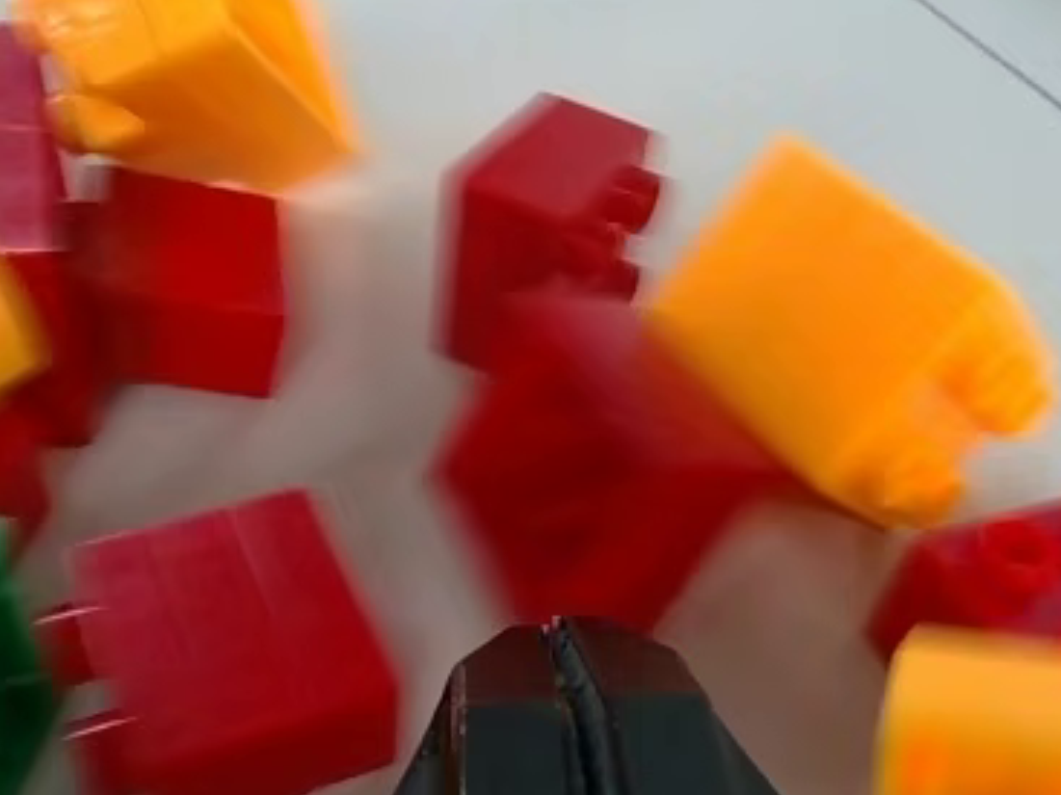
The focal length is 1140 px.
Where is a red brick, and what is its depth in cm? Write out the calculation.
Position in the image: (232, 654)
Opposite edges: (106, 698), (369, 619)
Apparent span = sqrt((369 - 106)^2 + (698 - 619)^2) = 275 px
Real span: about 2.7 cm
Distance from the camera = focal length * real span / apparent span = 1140 * 2.7 / 275 = 11.2 cm
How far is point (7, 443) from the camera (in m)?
0.14
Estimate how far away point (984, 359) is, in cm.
15.0
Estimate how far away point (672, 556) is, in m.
0.14
